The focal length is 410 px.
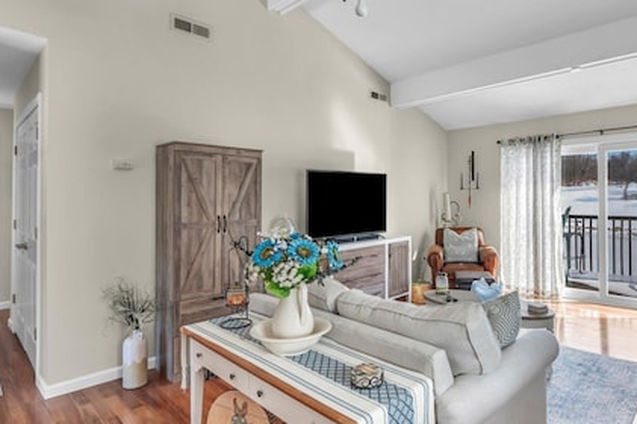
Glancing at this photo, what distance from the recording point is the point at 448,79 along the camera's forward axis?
483cm

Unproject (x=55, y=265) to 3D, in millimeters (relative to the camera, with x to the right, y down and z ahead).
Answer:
(-1841, 369, 3284)

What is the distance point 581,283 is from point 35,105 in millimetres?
6317

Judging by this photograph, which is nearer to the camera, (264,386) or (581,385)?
(264,386)

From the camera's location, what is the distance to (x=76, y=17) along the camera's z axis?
129 inches

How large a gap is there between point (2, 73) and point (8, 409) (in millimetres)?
2815

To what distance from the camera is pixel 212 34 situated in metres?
3.89

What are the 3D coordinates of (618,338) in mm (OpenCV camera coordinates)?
(2922, 1231, 3723)

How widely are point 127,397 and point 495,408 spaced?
262 cm

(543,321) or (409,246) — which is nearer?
(543,321)

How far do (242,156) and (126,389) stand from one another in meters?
1.98

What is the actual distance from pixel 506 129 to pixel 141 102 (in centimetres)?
472

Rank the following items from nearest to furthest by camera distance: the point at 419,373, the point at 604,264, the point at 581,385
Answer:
the point at 419,373 → the point at 581,385 → the point at 604,264

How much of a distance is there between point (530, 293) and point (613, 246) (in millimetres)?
1247

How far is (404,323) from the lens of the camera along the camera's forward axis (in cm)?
181

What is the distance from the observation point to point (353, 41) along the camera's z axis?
4889 millimetres

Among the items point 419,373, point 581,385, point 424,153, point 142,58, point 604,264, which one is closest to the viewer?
point 419,373

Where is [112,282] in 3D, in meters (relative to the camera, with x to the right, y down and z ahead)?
(-1.55, 0.53, 3.51)

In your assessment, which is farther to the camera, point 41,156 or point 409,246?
point 409,246

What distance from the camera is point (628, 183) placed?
4.74 meters

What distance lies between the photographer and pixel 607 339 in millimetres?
3706

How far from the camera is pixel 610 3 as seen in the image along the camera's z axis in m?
3.09

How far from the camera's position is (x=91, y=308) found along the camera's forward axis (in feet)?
11.3
